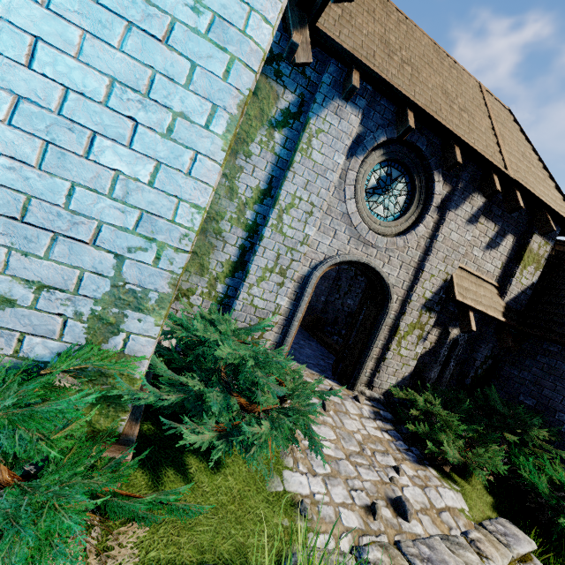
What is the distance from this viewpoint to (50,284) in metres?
2.04

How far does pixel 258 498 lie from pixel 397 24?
378 inches

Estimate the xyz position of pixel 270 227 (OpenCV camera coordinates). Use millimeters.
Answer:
(-223, -1034, 5293)

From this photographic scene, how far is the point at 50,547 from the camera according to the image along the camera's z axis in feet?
4.42

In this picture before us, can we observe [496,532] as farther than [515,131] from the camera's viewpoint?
No

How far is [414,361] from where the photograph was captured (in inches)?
275

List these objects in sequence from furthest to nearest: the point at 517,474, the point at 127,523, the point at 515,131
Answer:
the point at 515,131, the point at 517,474, the point at 127,523

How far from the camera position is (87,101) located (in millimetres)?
1921

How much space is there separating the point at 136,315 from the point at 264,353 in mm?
1558

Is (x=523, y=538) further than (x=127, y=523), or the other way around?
(x=523, y=538)

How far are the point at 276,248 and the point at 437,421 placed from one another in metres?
4.80

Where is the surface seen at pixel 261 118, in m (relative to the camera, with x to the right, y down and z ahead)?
(-0.37, -2.96, 5.10)

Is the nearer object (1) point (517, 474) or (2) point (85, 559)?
(2) point (85, 559)

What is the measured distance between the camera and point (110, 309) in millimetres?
2193

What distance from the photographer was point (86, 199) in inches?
79.5

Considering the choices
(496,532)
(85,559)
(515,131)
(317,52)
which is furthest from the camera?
(515,131)

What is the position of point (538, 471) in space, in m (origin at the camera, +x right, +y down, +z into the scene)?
(5.36, 3.96, 5.91)

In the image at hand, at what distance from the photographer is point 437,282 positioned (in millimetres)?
6762

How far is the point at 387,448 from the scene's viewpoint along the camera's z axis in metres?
5.01

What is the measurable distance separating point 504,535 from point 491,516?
551 mm

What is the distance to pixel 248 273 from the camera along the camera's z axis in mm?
5324

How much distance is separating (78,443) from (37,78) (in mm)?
2571

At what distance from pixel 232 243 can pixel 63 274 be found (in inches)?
135
